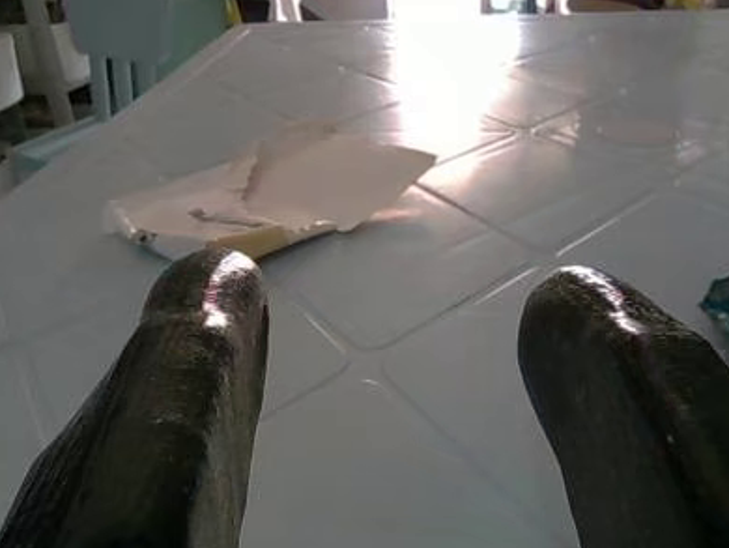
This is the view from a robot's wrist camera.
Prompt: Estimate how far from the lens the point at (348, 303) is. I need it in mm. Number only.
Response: 327

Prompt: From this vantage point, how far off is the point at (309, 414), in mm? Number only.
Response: 266

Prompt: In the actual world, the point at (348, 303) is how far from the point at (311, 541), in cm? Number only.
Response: 12.5

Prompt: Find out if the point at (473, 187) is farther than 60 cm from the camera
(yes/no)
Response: No.

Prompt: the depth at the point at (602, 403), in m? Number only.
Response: 0.080

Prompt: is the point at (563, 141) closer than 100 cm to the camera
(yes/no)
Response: Yes.

